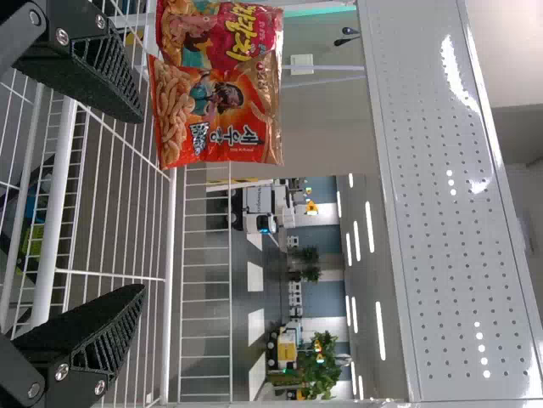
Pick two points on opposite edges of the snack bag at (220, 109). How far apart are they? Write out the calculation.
Physical size ≈ 18.5 cm
Opposite edges: (154, 112), (277, 107)
Size in pixels = √((277 - 154)² + (112 - 107)²) = 123 px
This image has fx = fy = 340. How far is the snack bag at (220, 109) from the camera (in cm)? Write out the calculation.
Distance from the camera = focal length × physical size / size in pixels = 340 × 18.5 / 123 = 51.1 cm
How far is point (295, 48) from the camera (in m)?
1.784
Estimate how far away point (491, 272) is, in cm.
47.5
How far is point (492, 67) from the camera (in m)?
1.627
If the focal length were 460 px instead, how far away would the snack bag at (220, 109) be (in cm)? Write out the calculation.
Distance from the camera = focal length × physical size / size in pixels = 460 × 18.5 / 123 = 69.2 cm
